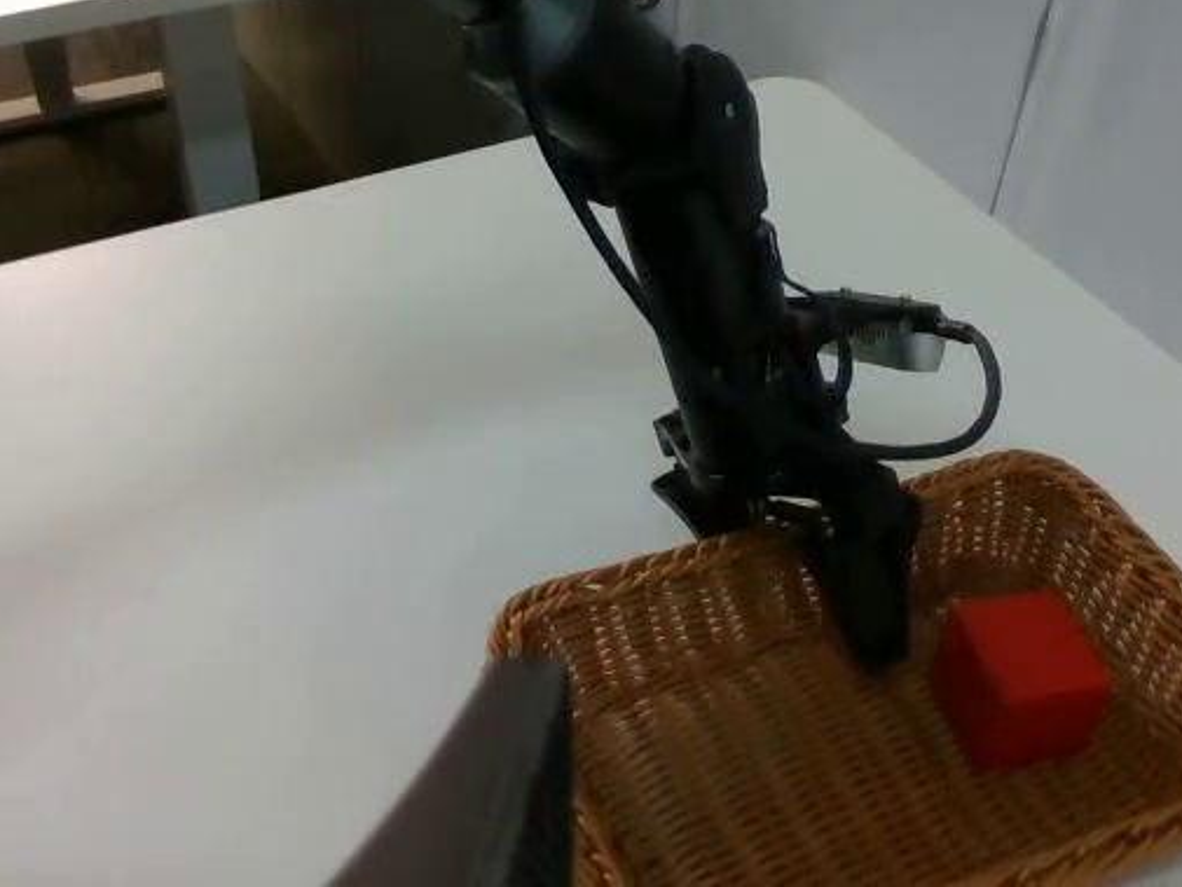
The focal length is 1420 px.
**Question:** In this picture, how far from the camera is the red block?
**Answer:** Roughly 0.578 meters

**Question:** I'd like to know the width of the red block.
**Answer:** Roughly 0.074 meters

